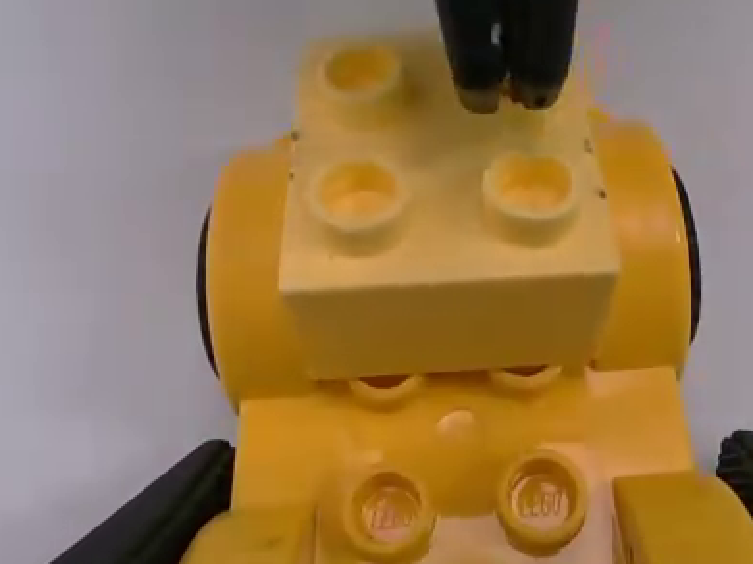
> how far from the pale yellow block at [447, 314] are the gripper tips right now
3.3 centimeters
